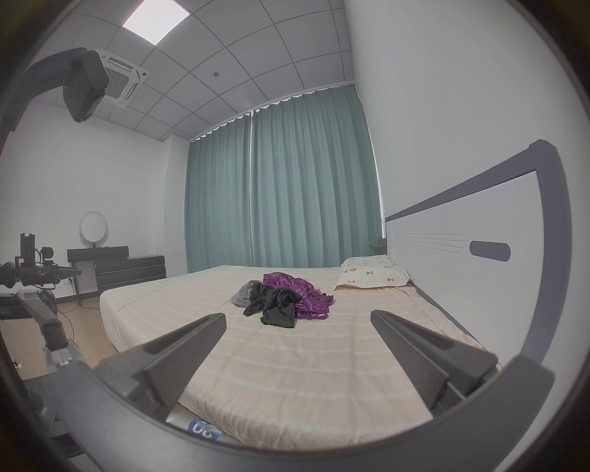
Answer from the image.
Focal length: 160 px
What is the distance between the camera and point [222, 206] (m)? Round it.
Approx. 2.41 m.
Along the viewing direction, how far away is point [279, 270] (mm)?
Approx. 1648 mm.
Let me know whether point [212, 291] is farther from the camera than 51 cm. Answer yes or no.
Yes.
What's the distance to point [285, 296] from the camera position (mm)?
Approx. 678 mm.
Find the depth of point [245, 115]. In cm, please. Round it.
Approx. 228 cm.
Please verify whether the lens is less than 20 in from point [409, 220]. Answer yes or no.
No.
